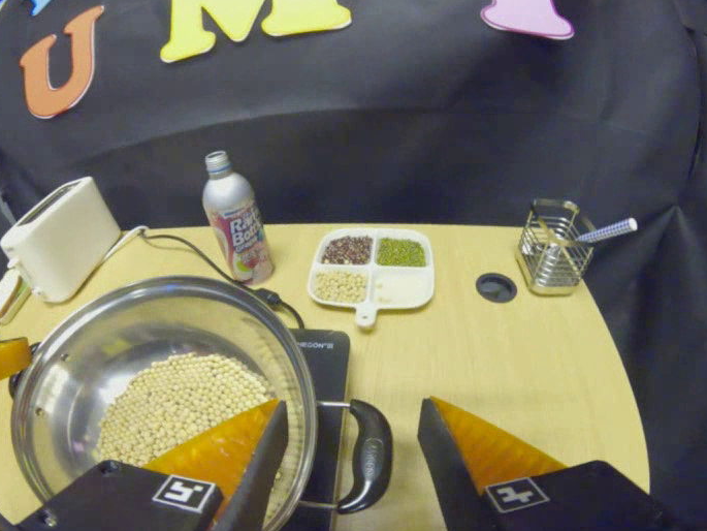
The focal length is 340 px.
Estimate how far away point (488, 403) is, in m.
0.271
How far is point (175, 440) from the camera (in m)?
0.209
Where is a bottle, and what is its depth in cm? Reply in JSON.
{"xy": [227, 191], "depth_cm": 35.2}
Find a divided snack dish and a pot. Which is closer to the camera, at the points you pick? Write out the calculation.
Divided snack dish: at (402, 284), depth ≈ 39.8 cm
Pot: at (171, 315), depth ≈ 26.7 cm
Compare the depths: 26.7 < 39.8
Answer: pot
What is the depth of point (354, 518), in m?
0.198
